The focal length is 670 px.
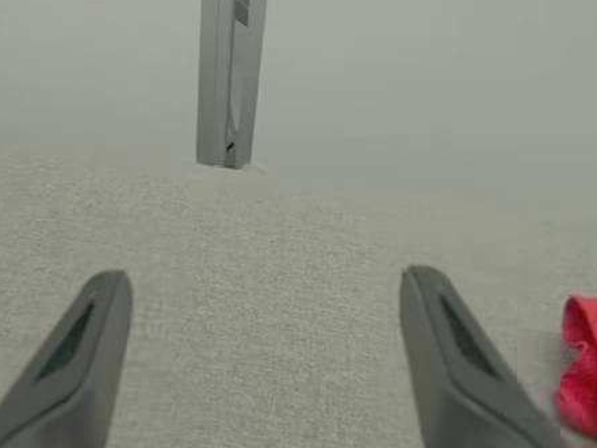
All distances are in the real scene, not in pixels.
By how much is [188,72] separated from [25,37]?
0.185m

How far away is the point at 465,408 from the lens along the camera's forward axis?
8.0 centimetres

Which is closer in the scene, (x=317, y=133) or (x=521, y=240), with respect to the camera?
(x=521, y=240)

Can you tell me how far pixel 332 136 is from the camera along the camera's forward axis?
0.783 m

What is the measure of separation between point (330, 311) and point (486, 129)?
50.6 centimetres

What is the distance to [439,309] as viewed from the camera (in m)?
0.095

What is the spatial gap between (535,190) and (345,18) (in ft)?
0.973

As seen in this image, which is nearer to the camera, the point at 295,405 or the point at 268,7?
the point at 295,405

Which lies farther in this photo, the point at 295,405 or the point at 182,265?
the point at 182,265

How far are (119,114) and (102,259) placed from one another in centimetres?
47.0

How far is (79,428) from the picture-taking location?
8.1cm

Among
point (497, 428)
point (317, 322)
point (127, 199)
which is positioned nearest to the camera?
point (497, 428)

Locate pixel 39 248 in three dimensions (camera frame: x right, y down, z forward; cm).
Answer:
(-13.3, 1.2, 33.5)

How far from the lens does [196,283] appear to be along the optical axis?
12.86 inches

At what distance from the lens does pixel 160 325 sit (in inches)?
11.53

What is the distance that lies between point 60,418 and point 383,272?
0.297 m

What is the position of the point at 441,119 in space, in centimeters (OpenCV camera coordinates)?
(15.9, -11.7, 76.5)

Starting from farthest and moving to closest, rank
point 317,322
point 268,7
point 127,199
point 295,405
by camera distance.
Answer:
point 268,7, point 127,199, point 317,322, point 295,405

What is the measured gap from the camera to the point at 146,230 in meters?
0.370

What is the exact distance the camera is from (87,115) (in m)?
0.769

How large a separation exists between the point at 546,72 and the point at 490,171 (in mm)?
123

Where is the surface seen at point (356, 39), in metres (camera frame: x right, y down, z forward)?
(0.061, -0.198, 0.729)

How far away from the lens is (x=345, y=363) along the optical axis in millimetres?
290
